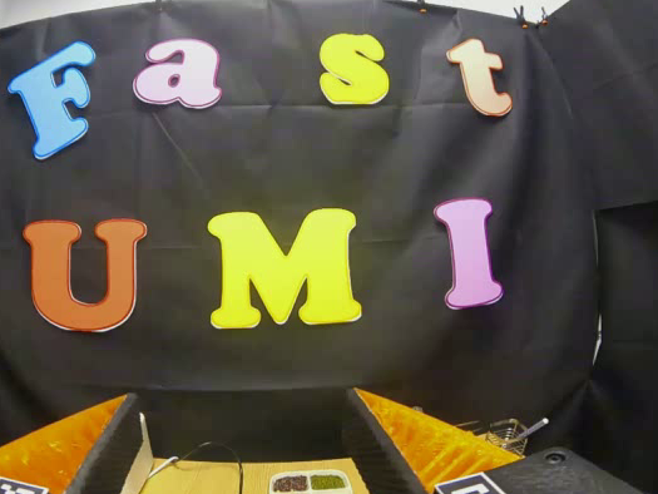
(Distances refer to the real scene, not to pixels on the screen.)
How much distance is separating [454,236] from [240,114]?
629mm

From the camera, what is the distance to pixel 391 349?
3.091 ft

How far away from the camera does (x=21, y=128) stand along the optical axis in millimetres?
798

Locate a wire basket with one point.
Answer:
(496, 430)

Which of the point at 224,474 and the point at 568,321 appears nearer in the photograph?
the point at 224,474

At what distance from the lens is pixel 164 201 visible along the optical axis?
2.861ft

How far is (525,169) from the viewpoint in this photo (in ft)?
3.333

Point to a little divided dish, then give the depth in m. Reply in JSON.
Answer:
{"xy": [310, 490], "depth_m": 0.663}

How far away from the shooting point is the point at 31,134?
0.805 m

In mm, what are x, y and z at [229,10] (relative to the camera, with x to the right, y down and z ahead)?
(-248, -764, 933)

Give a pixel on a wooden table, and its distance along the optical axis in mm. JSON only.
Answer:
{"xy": [214, 489], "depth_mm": 659}

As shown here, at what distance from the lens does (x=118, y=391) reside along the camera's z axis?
80.3 centimetres

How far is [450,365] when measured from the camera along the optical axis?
962 mm

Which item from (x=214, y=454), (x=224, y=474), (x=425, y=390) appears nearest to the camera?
(x=224, y=474)

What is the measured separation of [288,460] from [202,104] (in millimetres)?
1046

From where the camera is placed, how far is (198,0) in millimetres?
913

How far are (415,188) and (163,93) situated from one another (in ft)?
2.283

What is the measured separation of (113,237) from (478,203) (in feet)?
2.969

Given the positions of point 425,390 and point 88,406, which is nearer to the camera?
point 88,406

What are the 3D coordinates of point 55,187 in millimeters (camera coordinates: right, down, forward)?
(-669, -164, 815)
